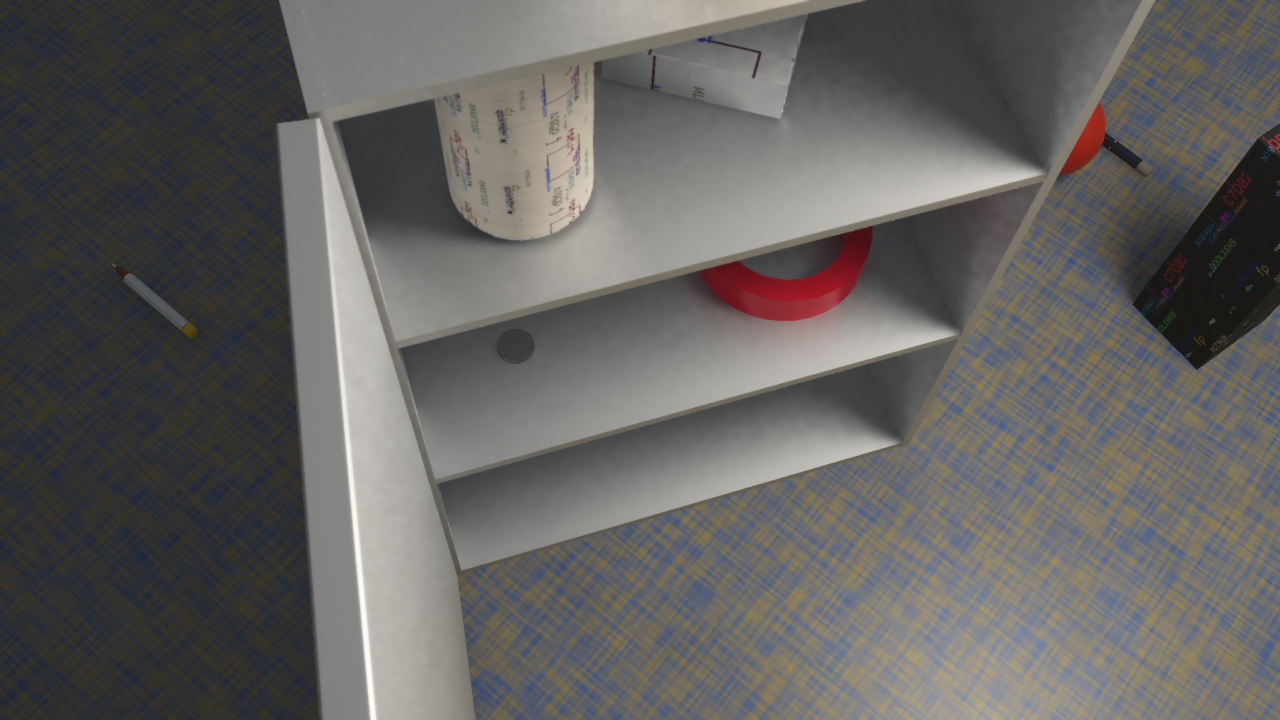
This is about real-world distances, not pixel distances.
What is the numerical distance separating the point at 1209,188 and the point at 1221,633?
0.358 metres

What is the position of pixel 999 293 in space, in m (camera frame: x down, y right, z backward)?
(-0.049, 0.267, -0.963)

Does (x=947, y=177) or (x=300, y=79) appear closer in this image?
(x=300, y=79)

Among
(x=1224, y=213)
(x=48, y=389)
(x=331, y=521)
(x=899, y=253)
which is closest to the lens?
(x=331, y=521)

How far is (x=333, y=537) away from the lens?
0.352 metres

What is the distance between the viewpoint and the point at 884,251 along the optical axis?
77.9cm

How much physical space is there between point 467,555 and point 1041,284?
467mm

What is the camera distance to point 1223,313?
0.884 m

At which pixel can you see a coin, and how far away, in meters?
[515, 346], 0.739 meters

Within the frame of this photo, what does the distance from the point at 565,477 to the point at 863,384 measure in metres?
0.221

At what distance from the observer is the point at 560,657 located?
829 mm

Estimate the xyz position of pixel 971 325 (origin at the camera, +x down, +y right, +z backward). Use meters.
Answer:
(-0.020, 0.191, -0.748)

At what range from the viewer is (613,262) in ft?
1.907

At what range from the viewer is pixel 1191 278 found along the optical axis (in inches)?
35.16

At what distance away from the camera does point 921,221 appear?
76.8 centimetres

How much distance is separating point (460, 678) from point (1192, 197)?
0.675 m

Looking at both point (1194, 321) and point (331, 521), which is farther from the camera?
point (1194, 321)

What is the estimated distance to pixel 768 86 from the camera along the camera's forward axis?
60.1cm
